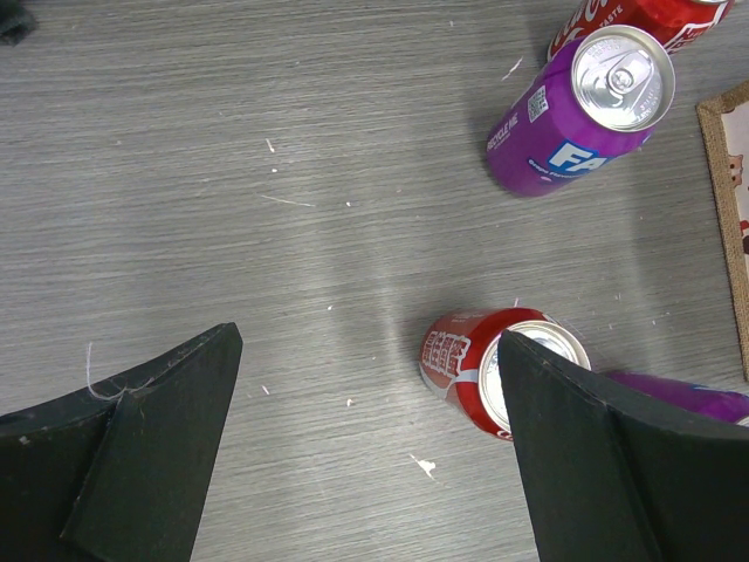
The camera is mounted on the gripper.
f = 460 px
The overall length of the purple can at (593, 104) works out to 11 centimetres.
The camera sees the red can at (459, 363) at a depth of 22 centimetres.
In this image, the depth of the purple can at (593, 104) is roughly 22 centimetres.
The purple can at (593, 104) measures 6 centimetres across.
